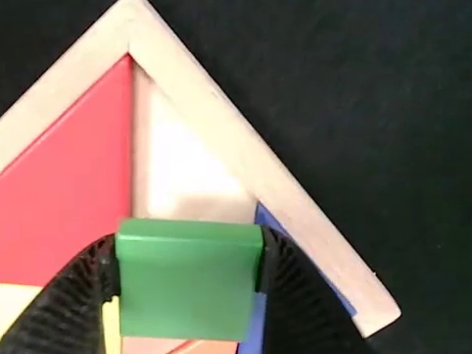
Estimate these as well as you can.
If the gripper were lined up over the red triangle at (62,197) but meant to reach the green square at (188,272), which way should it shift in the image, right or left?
right
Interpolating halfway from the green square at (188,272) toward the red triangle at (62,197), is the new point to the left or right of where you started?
left
